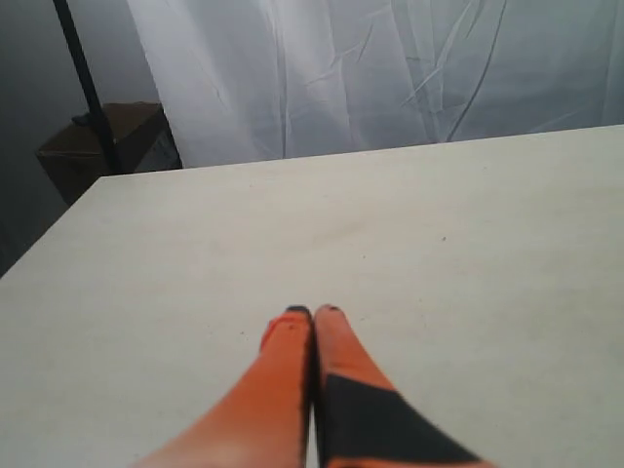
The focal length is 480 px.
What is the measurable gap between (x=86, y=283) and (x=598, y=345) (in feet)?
1.586

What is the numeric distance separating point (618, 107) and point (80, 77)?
2.778 ft

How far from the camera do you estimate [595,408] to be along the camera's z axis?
0.317 m

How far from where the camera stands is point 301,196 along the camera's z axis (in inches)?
24.27

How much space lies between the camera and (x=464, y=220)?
1.703 ft

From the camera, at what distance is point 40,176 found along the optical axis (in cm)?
107.9

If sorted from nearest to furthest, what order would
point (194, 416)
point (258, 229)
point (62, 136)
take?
point (194, 416)
point (258, 229)
point (62, 136)

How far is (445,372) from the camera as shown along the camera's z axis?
358mm

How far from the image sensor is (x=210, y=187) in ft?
2.217

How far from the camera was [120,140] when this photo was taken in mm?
879

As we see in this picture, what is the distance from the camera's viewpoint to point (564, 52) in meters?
0.729

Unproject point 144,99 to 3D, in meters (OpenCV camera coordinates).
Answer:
(-0.343, -0.234, 1.003)

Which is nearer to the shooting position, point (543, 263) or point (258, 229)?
point (543, 263)

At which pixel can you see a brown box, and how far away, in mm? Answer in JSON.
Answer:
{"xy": [95, 146], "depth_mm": 862}

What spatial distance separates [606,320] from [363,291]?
19.5cm

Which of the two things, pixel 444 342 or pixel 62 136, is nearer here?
pixel 444 342

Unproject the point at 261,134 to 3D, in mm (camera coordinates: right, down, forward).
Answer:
(-84, -136, 831)

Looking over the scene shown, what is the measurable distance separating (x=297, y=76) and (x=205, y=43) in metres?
0.153

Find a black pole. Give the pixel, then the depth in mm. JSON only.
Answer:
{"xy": [87, 89], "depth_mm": 774}
